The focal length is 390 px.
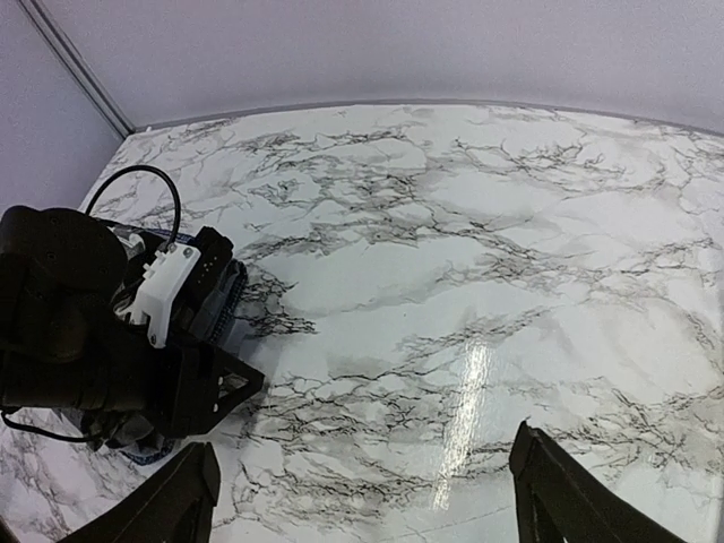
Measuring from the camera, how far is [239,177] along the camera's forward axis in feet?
1.59

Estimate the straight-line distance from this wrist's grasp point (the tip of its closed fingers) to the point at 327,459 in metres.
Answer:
0.21

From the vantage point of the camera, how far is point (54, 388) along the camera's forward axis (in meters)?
0.17

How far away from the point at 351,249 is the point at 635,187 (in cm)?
30.7

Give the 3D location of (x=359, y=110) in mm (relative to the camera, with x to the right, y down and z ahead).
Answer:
(9, -212, 495)

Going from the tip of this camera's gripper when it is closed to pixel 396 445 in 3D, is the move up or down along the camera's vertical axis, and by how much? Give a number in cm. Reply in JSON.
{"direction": "down", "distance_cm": 8.1}

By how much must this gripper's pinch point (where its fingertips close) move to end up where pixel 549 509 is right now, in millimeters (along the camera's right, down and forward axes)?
(47, 7, -19)

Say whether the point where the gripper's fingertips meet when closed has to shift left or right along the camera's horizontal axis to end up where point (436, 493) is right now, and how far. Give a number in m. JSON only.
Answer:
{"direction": "right", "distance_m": 0.059}

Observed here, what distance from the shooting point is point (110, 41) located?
20.19 inches

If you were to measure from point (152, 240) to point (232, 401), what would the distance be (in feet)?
0.58

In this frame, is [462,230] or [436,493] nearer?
[436,493]

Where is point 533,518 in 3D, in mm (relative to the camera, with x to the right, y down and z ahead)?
(46, 63, 78)

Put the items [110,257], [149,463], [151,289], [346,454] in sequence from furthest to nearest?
[149,463]
[346,454]
[151,289]
[110,257]

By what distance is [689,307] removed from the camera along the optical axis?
0.25 meters

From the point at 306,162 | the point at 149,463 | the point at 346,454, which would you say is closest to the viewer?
the point at 346,454

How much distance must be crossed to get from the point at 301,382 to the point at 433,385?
0.361ft

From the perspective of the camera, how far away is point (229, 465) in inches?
11.54

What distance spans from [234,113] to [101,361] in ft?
1.63

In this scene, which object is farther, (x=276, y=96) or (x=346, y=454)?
(x=276, y=96)

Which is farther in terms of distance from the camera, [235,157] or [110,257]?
[235,157]

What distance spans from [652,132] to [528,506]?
47.7 cm

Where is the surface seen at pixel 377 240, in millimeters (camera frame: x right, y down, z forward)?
(24, -27, 376)

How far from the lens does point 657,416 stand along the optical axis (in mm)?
221

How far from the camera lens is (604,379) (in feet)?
0.82

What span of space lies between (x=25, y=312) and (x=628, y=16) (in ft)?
1.85

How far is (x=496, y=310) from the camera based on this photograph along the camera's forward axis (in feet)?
1.01

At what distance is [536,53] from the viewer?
37.9 cm
